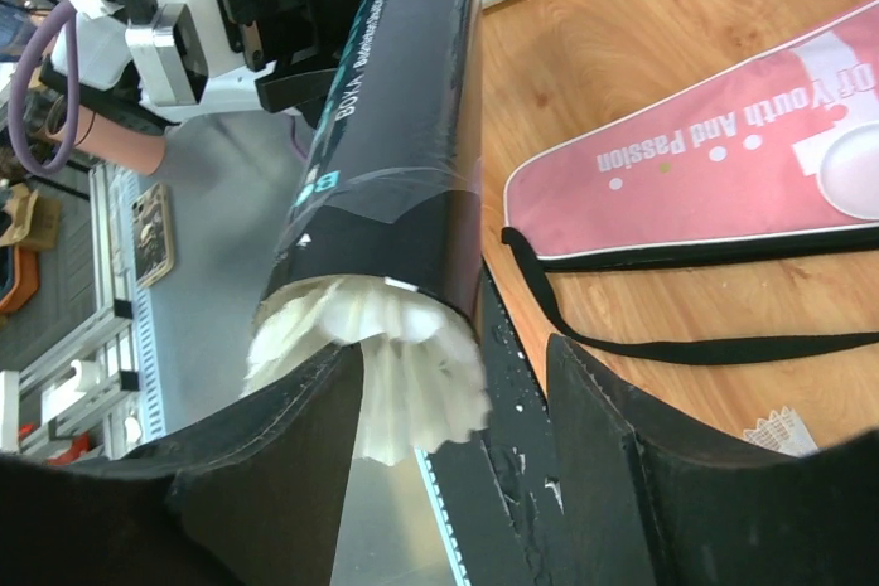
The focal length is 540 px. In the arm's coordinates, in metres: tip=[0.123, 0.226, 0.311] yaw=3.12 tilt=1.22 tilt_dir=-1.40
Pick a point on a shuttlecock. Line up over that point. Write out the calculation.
Shuttlecock: at (425, 408)
Spot straight below the gripper: (433, 345)
Gap right in the image: about -0.010 m
Gap up in the image: about -0.016 m
Image right, in the arm's axes = (cos(yaw), sin(yaw)) = (cos(3.12), sin(3.12)) = (-1.000, 0.022)
Image up, in the arm's axes = (-sin(yaw), cos(yaw)) = (-0.022, -1.000)
Move = gap right * image right + gap up * image up = -0.010 * (-1.000, 0.022) + (-0.016) * (-0.022, -1.000) = (0.010, 0.016) m
Goal = tip + move = (0.123, 0.226) + (0.010, 0.016) = (0.133, 0.242) m
Distance to move = sqrt(0.010^2 + 0.016^2) = 0.019 m
Already lined up (within 0.02 m)? 0.019 < 0.02, so yes
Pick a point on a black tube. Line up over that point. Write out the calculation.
Black tube: at (384, 211)
Spot straight below the gripper: (433, 345)
Gap right in the image: about -0.007 m
Gap up in the image: about 0.036 m
Image right, in the arm's axes = (cos(yaw), sin(yaw)) = (cos(3.12), sin(3.12)) = (-1.000, 0.022)
Image up, in the arm's axes = (-sin(yaw), cos(yaw)) = (-0.022, -1.000)
Move = gap right * image right + gap up * image up = -0.007 * (-1.000, 0.022) + 0.036 * (-0.022, -1.000) = (0.006, -0.036) m
Goal = tip + move = (0.123, 0.226) + (0.006, -0.036) = (0.129, 0.190) m
Distance to move = sqrt(0.006^2 + (-0.036)^2) = 0.036 m
Already lined up (within 0.02 m)? 0.036 >= 0.02, so no
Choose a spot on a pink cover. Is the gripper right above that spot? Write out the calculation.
Pink cover: at (695, 173)
Spot straight below the gripper: (433, 345)
Gap right in the image: about 0.063 m
Gap up in the image: about 0.169 m
Image right, in the arm's axes = (cos(yaw), sin(yaw)) = (cos(3.12), sin(3.12)) = (-1.000, 0.022)
Image up, in the arm's axes = (-sin(yaw), cos(yaw)) = (-0.022, -1.000)
Move = gap right * image right + gap up * image up = 0.063 * (-1.000, 0.022) + 0.169 * (-0.022, -1.000) = (-0.067, -0.168) m
Goal = tip + move = (0.123, 0.226) + (-0.067, -0.168) = (0.056, 0.058) m
Distance to move = sqrt((-0.067)^2 + (-0.168)^2) = 0.181 m
Lined up (within 0.02 m)? 0.181 >= 0.02, so no
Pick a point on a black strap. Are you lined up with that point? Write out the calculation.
Black strap: at (729, 352)
Spot straight below the gripper: (433, 345)
Gap right in the image: about 0.067 m
Gap up in the image: about 0.033 m
Image right, in the arm's axes = (cos(yaw), sin(yaw)) = (cos(3.12), sin(3.12)) = (-1.000, 0.022)
Image up, in the arm's axes = (-sin(yaw), cos(yaw)) = (-0.022, -1.000)
Move = gap right * image right + gap up * image up = 0.067 * (-1.000, 0.022) + 0.033 * (-0.022, -1.000) = (-0.068, -0.032) m
Goal = tip + move = (0.123, 0.226) + (-0.068, -0.032) = (0.055, 0.194) m
Distance to move = sqrt((-0.068)^2 + (-0.032)^2) = 0.075 m
Lined up (within 0.02 m)? 0.075 >= 0.02, so no
